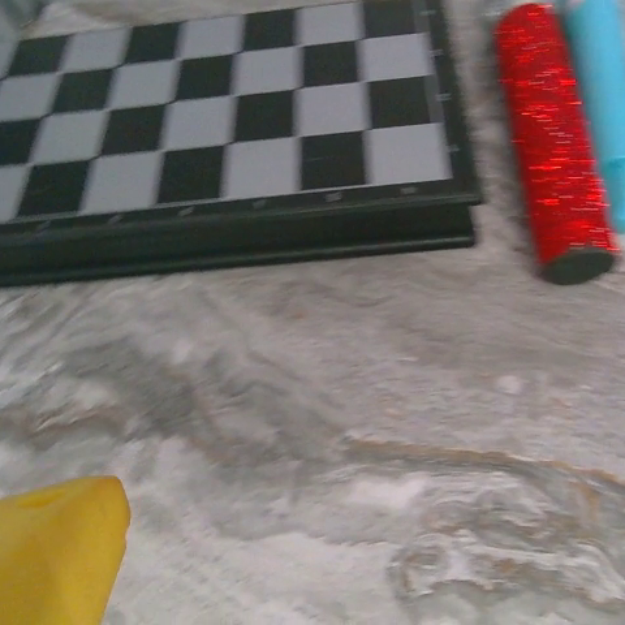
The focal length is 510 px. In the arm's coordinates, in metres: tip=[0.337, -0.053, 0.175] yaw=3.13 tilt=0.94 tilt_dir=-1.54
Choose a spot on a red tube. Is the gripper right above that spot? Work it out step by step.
Red tube: at (552, 143)
Where the gripper would land: (397, 555)
Offset right in the image ≈ 0.092 m
Offset up in the image ≈ 0.207 m
Image right, in the arm's axes = (cos(yaw), sin(yaw)) = (cos(3.13), sin(3.13)) = (-1.000, 0.012)
Image up, in the arm's axes = (-sin(yaw), cos(yaw)) = (-0.012, -1.000)
Move = offset right × image right + offset up × image up = 0.092 × (-1.000, 0.012) + 0.207 × (-0.012, -1.000) = (-0.094, -0.206) m
Goal = tip + move = (0.337, -0.053) + (-0.094, -0.206) = (0.243, -0.259) m
Distance to move = √((-0.094)² + (-0.206)²) = 0.226 m
Lined up (within 0.02 m)? 0.226 ≥ 0.02, so no
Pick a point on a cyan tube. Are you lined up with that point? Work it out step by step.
Cyan tube: at (602, 98)
Where the gripper would land: (397, 555)
Offset right in the image ≈ 0.128 m
Offset up in the image ≈ 0.246 m
Image right, in the arm's axes = (cos(yaw), sin(yaw)) = (cos(3.13), sin(3.13)) = (-1.000, 0.012)
Image up, in the arm's axes = (-sin(yaw), cos(yaw)) = (-0.012, -1.000)
Move = offset right × image right + offset up × image up = 0.128 × (-1.000, 0.012) + 0.246 × (-0.012, -1.000) = (-0.131, -0.244) m
Goal = tip + move = (0.337, -0.053) + (-0.131, -0.244) = (0.206, -0.297) m
Distance to move = √((-0.131)² + (-0.244)²) = 0.277 m
Lined up (within 0.02 m)? 0.277 ≥ 0.02, so no
